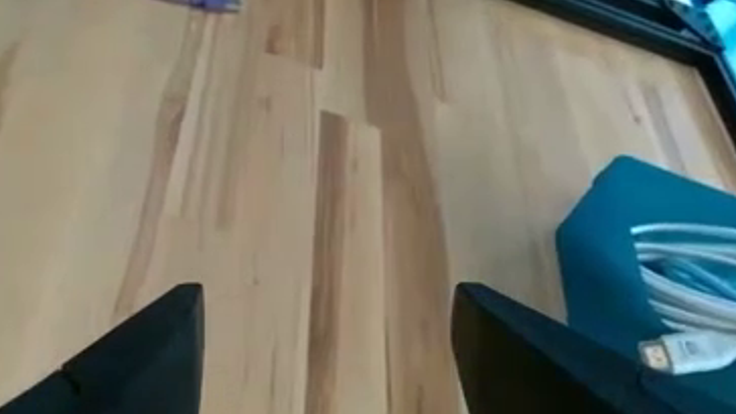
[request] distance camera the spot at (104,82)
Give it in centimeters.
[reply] The spot at (104,82) has a depth from the camera of 37.0 centimetres.
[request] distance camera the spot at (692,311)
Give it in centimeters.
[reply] The spot at (692,311) has a depth from the camera of 36.0 centimetres.
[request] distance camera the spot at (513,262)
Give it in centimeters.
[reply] The spot at (513,262) has a depth from the camera of 43.3 centimetres.
